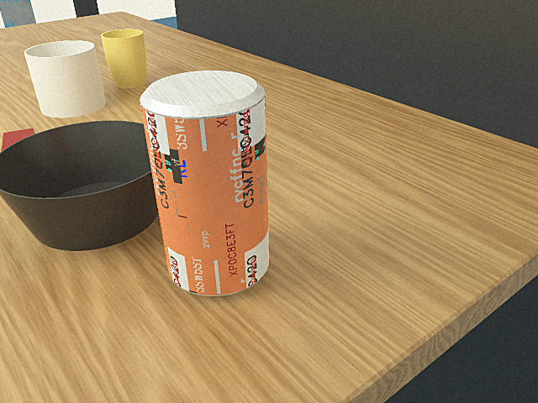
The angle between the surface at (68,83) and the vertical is 0°.
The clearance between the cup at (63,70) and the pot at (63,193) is 0.16m.
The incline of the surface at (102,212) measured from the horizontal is 73°.
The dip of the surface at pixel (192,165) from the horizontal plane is 90°.
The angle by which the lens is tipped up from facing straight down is 58°.
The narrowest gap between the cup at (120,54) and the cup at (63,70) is 0.03m.
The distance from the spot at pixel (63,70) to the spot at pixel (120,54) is 0.10m.
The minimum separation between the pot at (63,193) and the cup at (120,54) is 0.24m.
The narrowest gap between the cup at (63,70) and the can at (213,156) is 0.30m.
